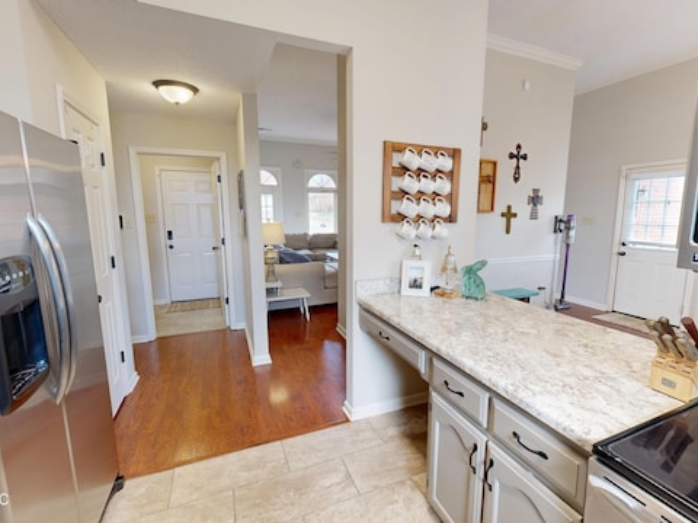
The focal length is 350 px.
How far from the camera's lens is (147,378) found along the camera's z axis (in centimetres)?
310

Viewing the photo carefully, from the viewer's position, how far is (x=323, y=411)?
2.50 m

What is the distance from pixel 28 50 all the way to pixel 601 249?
5.96 meters

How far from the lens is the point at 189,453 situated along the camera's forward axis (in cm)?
211

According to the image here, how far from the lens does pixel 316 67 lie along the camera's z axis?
3527 millimetres

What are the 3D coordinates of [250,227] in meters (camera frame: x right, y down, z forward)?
(-0.85, -0.30, 3.14)

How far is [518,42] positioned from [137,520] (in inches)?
192

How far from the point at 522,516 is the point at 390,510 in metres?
0.80

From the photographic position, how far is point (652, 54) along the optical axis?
12.1ft

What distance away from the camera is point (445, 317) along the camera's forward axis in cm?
180

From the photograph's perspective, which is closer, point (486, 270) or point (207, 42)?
point (207, 42)

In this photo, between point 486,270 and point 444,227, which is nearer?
point 444,227

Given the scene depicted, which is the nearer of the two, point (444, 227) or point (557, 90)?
point (444, 227)

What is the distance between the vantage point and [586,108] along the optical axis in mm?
4839

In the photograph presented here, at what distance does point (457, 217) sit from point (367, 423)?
60.1 inches

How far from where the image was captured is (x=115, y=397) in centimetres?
257

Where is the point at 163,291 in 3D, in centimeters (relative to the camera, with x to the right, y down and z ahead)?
(-273, 45, 538)

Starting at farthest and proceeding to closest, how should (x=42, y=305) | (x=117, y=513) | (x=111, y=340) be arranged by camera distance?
(x=111, y=340) → (x=117, y=513) → (x=42, y=305)

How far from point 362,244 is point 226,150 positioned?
8.38ft

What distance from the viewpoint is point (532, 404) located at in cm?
98

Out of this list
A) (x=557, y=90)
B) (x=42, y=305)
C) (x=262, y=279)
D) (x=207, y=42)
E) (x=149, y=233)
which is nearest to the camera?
(x=42, y=305)

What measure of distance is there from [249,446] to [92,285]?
1.26 meters

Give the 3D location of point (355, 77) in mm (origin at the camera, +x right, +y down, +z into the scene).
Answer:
(46, -1079, 2068)
